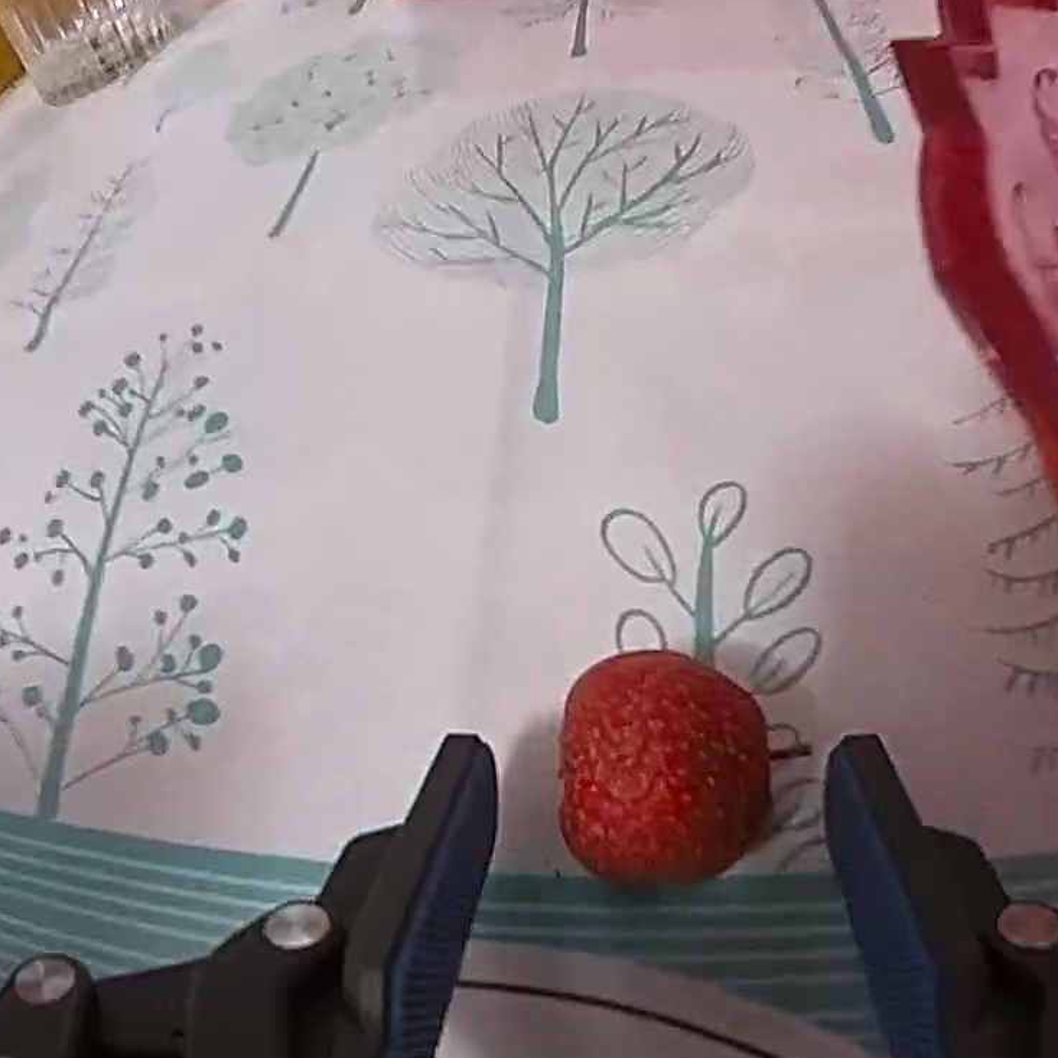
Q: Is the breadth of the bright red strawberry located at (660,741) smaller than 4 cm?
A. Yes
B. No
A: A.
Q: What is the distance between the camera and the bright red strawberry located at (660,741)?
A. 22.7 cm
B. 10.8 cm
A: B.
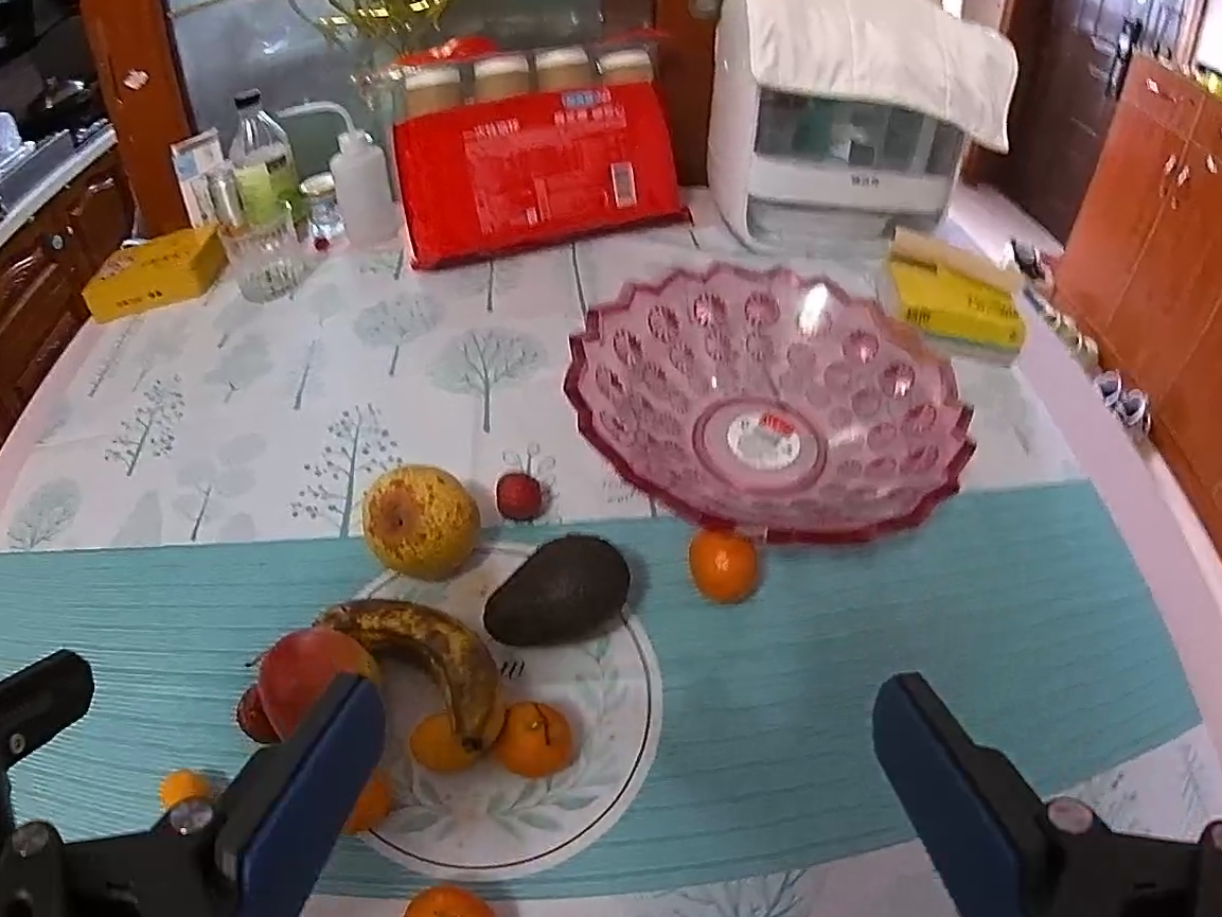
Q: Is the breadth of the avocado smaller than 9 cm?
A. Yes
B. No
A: A.
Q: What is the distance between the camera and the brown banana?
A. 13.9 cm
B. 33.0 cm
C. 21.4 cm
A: B.
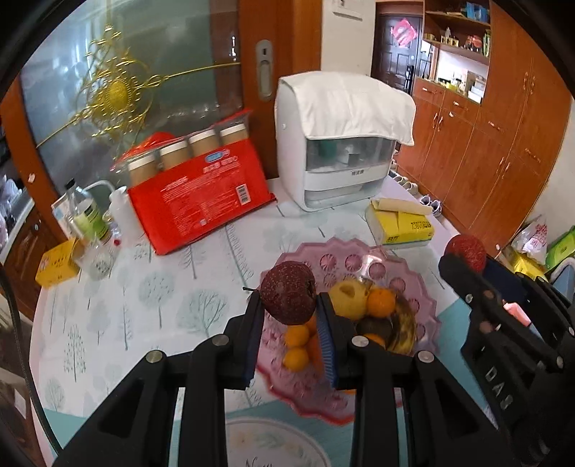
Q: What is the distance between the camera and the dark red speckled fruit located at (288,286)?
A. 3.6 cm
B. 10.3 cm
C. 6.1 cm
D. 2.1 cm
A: B.
